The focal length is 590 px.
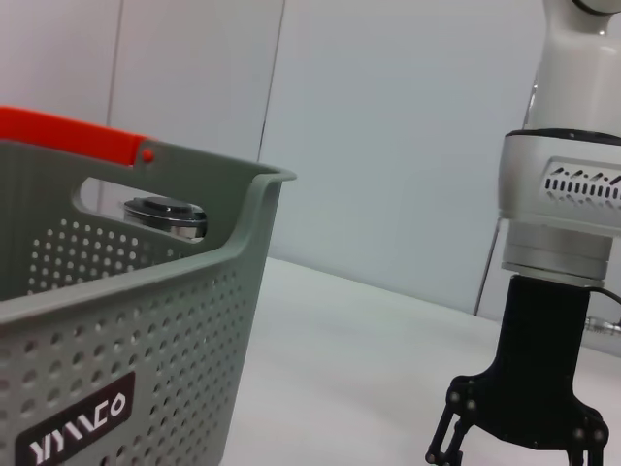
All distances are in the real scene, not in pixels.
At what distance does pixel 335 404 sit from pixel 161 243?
201mm

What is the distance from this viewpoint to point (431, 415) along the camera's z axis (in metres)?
0.507

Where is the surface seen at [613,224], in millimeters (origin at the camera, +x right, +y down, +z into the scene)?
(167, -6, 322)

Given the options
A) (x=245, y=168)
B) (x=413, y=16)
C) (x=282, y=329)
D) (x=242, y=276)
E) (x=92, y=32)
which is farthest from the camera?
(x=413, y=16)

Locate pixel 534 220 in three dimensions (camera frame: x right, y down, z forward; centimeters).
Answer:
(13.1, -0.9, 34.0)

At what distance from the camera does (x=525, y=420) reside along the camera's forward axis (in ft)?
1.126

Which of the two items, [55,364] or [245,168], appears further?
[245,168]

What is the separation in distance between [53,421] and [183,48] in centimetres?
56.0

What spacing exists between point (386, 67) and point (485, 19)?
0.140 m

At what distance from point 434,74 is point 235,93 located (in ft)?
0.891

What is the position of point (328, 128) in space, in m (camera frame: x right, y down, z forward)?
(0.036, -0.160, 0.876)

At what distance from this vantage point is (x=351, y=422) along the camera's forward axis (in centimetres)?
46.7

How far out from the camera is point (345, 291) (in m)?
0.830

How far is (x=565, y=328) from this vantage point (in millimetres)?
341

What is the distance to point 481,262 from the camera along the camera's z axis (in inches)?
32.55

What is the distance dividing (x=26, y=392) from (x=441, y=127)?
2.345 feet

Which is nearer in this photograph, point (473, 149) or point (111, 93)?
point (111, 93)

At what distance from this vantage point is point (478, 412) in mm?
356

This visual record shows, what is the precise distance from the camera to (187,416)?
297 millimetres

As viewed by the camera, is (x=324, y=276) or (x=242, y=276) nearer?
(x=242, y=276)

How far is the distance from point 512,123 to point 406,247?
8.71 inches

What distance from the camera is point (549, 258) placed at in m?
0.344

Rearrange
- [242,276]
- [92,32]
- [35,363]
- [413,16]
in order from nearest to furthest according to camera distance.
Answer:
[35,363], [242,276], [92,32], [413,16]
